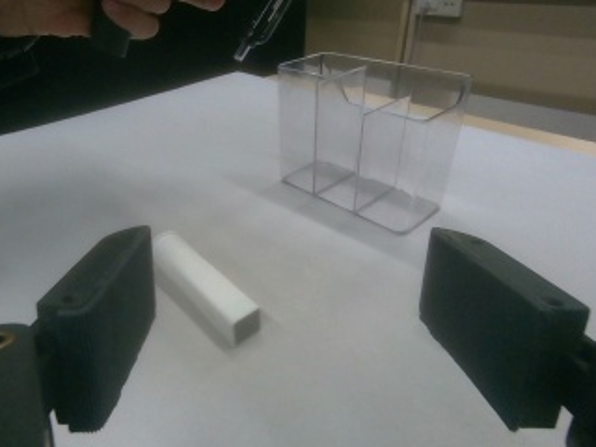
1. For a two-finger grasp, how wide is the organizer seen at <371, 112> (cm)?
13.1 cm
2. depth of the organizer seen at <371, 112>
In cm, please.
26.6 cm
